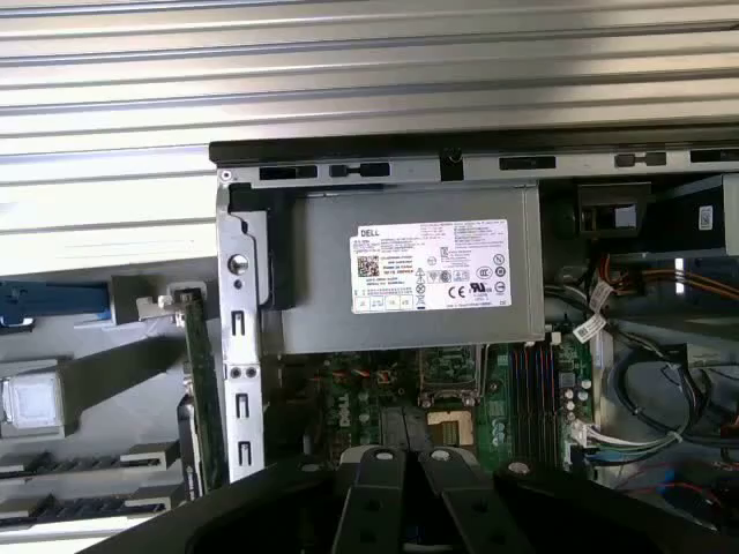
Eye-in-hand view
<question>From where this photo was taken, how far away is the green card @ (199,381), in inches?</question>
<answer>roughly 12.1 inches</answer>
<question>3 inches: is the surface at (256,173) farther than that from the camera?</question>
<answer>yep</answer>
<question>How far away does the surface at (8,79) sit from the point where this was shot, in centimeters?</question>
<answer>roughly 37.4 centimeters</answer>
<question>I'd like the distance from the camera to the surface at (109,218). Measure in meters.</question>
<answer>roughly 0.376 meters</answer>
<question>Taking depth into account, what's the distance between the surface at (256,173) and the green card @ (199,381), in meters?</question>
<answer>roughly 0.165 meters</answer>
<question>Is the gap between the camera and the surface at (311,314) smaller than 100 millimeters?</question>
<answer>nope</answer>
